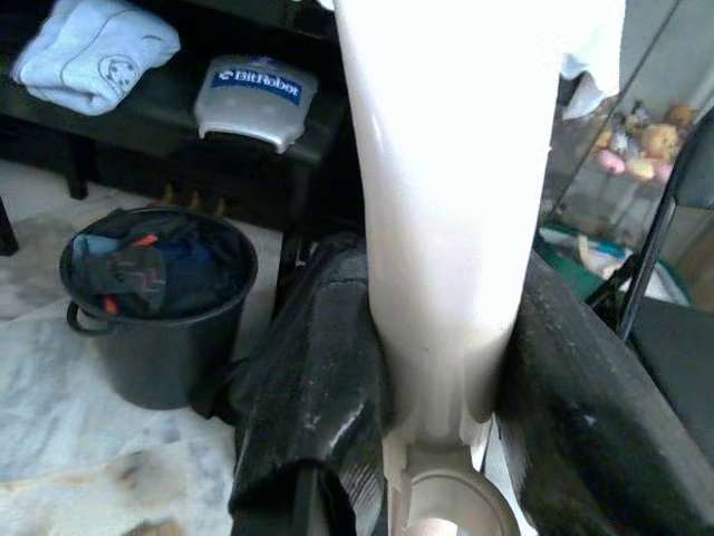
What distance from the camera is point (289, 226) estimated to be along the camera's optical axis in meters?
0.818

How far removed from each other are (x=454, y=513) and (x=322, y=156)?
676 millimetres

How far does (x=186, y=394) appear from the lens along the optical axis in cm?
79.1

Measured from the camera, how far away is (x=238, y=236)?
78.5 centimetres

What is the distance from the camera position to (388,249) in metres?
0.059

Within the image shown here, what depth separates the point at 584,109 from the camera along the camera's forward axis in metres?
0.643

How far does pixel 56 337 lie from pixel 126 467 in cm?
30.7

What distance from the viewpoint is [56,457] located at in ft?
2.323

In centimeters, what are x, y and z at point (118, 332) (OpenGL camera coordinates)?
(-34.4, -10.6, -62.9)

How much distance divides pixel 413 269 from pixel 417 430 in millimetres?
29

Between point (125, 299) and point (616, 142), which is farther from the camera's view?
point (616, 142)

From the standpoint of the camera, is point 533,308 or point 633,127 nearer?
point 533,308

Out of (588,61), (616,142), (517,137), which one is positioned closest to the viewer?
(517,137)

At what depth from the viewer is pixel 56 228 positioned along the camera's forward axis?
1054mm

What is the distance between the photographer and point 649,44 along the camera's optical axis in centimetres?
92.6

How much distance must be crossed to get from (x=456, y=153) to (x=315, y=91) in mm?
793

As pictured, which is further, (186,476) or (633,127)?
(633,127)

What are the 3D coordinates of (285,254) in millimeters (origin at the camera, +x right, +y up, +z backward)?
(-148, 6, -860)

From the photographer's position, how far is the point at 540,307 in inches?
2.48

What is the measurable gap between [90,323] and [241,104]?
15.59 inches

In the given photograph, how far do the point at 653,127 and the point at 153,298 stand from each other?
119.2cm

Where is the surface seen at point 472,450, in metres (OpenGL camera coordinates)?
(0.018, -0.031, -0.072)

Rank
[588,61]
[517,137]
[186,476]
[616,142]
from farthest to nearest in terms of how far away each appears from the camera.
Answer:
[616,142]
[186,476]
[588,61]
[517,137]
